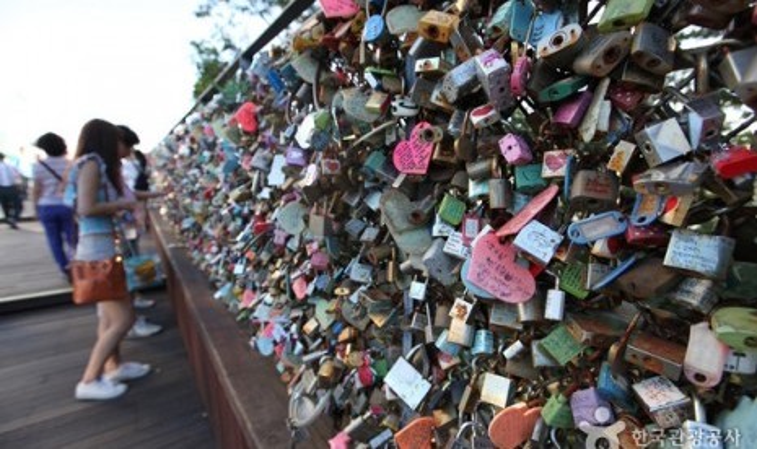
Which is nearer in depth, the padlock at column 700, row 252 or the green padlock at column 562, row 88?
the padlock
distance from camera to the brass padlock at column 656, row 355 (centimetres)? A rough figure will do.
46 centimetres
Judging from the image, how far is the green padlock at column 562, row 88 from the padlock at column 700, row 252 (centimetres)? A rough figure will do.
20 centimetres
